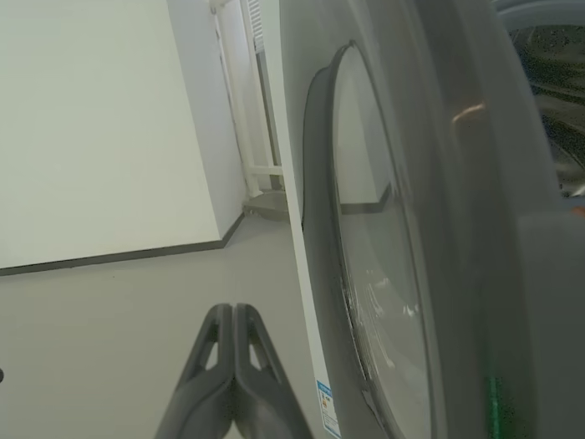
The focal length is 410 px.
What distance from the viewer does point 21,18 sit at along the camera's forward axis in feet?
5.397

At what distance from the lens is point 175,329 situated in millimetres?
1369

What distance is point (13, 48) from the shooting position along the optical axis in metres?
1.677

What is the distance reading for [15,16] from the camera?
1.642 metres
